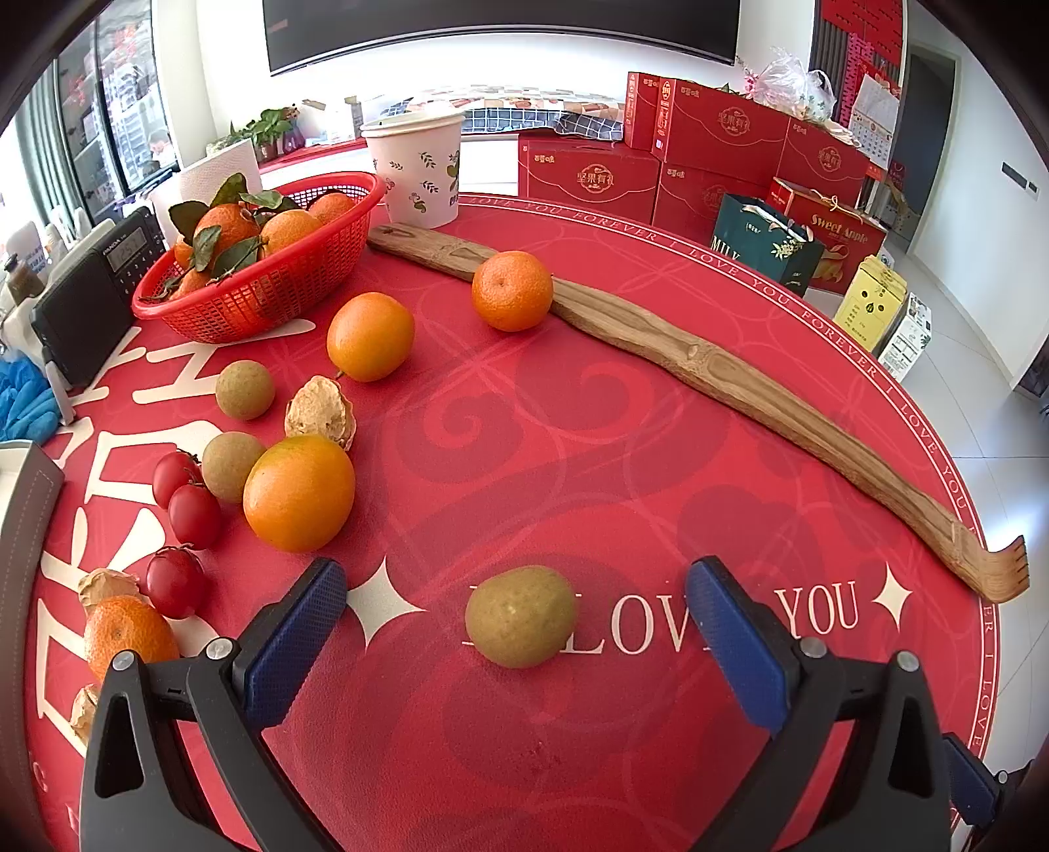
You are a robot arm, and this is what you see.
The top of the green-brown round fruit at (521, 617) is 22mm above the table.
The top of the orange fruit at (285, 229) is 59mm above the table.
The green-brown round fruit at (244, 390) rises 23mm from the table.
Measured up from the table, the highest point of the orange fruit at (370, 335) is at 29mm.
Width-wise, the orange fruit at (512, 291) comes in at 34mm.
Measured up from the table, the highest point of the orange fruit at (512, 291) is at 32mm.
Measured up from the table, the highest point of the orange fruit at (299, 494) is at 31mm.
